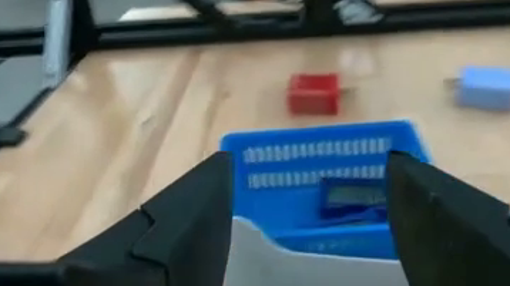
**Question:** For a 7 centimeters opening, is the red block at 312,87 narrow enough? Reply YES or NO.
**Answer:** YES

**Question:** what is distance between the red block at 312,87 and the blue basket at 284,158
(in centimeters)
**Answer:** It comes to 12.9 centimeters.

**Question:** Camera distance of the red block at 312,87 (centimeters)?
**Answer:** Somewhere near 47.9 centimeters.

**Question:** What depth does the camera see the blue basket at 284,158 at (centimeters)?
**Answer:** Maybe 37.0 centimeters.

